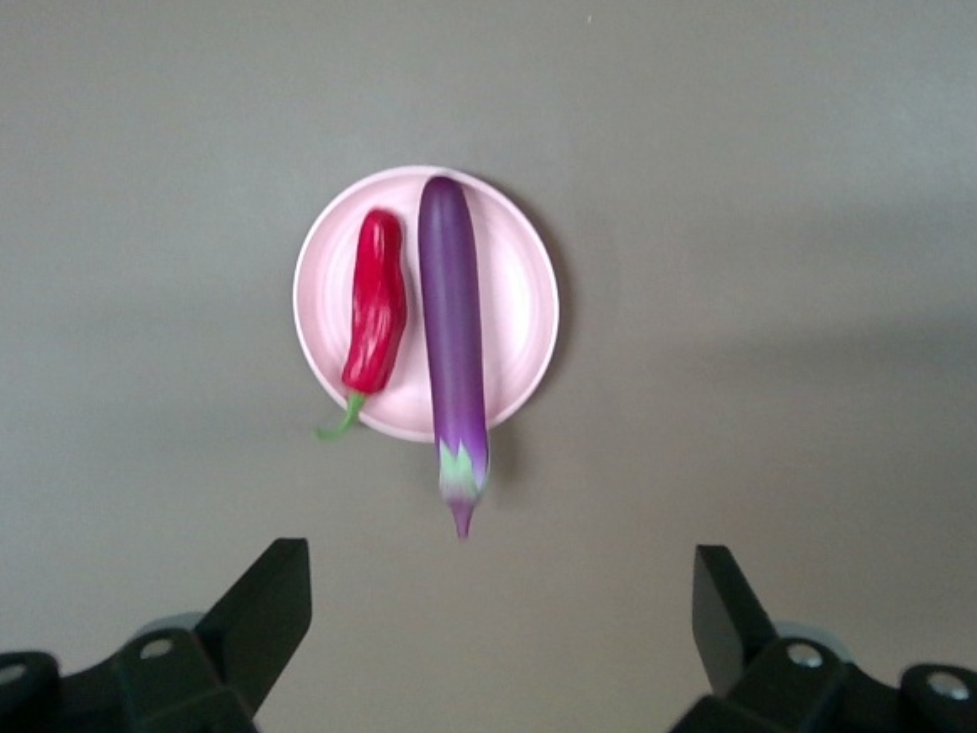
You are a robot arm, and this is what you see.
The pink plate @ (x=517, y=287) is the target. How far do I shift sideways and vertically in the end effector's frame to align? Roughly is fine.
The sideways and vertical offset from the gripper's axis to the pink plate @ (x=517, y=287) is 1 cm to the left and 7 cm up.
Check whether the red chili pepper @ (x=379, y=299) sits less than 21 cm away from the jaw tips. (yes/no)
no
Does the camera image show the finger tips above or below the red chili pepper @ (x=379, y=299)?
The finger tips appear below the red chili pepper @ (x=379, y=299) in the camera image.
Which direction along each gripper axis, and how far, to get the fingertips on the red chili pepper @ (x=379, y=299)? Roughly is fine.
Shift 11 cm to the left, 6 cm up and 30 cm forward.
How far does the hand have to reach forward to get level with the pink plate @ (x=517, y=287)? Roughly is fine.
32 cm or so.
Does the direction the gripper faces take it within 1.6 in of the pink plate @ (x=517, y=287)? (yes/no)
no
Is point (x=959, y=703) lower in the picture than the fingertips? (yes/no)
Yes.
